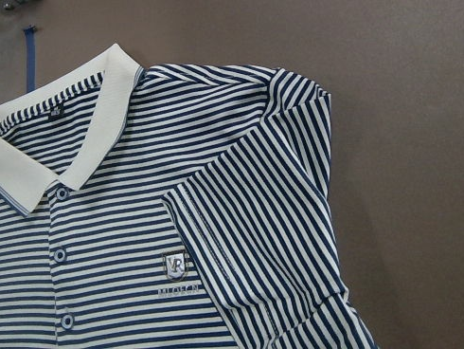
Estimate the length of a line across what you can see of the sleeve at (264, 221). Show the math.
Actual size ≈ 10.6 cm
Edges: (181, 237), (329, 209)
Apparent size = √((329 - 181)² + (237 - 209)²) = 151 px
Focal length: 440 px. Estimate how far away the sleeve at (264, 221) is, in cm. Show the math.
Distance from the camera = focal length · actual size / apparent size = 440 · 10.6 / 151 = 30.9 cm
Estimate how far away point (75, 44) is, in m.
0.416
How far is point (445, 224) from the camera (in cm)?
26.2
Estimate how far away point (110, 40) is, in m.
0.401
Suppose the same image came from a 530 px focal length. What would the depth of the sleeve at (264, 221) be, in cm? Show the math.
Distance from the camera = focal length · actual size / apparent size = 530 · 10.6 / 151 = 37.2 cm
